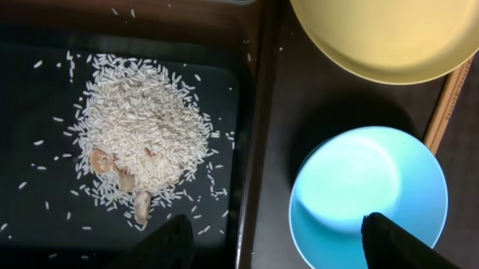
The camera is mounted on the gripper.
(1) What lateral offset separates the black tray at (35, 94) from the gripper's fingertips (inches)? Answer in JSON. Use signs: + is right.
Solution: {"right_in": -7.1}
(2) Compute the distance between the fingertips and the yellow plate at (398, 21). [inches] Answer in JSON.
Solution: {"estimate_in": 8.5}
(3) Give the horizontal offset in the image from the fingertips to the light blue bowl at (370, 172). [inches] Answer in JSON. Positive means right.
Solution: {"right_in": 3.3}
(4) From the tips of the fingers, how far forward along the approach axis is the light blue bowl (inches)? Answer in JSON.
Solution: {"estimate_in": 5.4}
(5) How far must the end effector move forward until its tips are level with the black tray at (35, 94) (inches)? Answer in JSON.
Solution: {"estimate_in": 5.1}
